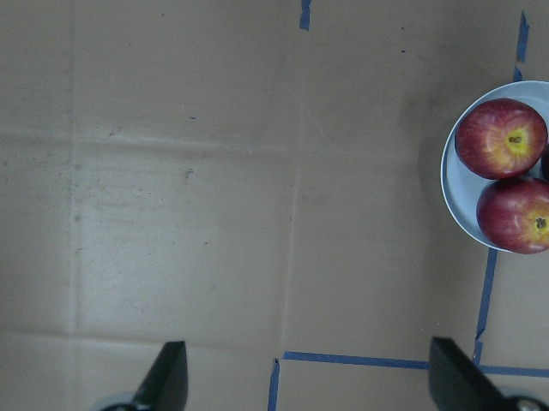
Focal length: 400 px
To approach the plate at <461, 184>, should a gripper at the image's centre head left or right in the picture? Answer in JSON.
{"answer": "right"}
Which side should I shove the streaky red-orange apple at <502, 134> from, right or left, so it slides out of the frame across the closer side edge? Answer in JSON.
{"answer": "left"}
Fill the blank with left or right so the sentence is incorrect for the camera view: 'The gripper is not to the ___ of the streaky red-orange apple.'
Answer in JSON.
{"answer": "left"}
